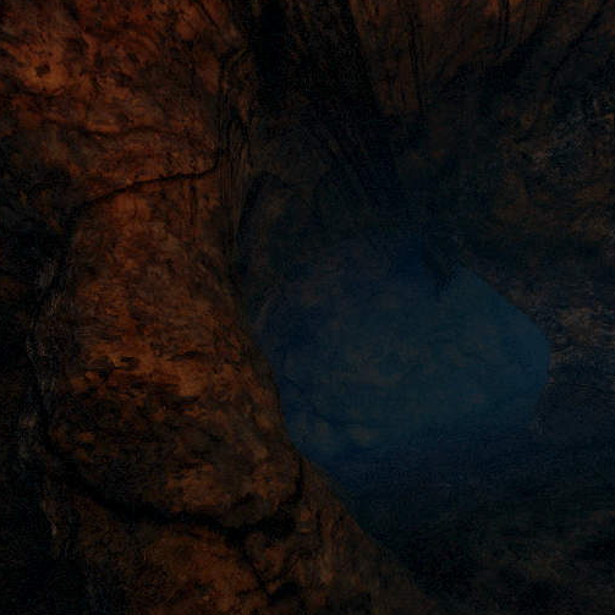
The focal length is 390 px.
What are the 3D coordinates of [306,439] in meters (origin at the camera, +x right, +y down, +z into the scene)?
(0.00, 3.76, 10.97)

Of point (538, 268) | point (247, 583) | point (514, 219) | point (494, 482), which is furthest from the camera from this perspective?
point (538, 268)

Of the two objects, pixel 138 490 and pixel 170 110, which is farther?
pixel 170 110

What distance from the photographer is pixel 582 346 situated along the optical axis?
608 cm

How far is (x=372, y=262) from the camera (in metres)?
9.76

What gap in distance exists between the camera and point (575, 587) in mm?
2550

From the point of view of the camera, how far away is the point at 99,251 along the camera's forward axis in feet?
8.68

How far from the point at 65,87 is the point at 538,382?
44.0ft

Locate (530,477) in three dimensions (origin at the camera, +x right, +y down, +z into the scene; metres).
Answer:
(2.97, 2.26, 4.87)

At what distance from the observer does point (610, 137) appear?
13.6ft

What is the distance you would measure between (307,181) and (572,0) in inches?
143

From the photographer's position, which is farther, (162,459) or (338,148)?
(338,148)

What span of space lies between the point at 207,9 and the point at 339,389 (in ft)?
32.3

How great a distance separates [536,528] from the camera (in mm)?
3184

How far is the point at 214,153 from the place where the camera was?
10.2ft

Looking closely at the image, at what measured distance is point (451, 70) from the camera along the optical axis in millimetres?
4093

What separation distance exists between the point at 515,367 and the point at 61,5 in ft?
42.3

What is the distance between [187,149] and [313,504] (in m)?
2.59

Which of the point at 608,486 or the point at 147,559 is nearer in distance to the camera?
the point at 147,559

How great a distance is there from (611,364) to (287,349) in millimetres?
7496

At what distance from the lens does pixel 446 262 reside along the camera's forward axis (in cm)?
744

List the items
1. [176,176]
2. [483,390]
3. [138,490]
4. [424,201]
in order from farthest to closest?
[483,390], [424,201], [176,176], [138,490]

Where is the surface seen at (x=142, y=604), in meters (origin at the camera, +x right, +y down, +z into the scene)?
(-0.88, 1.60, 2.12)
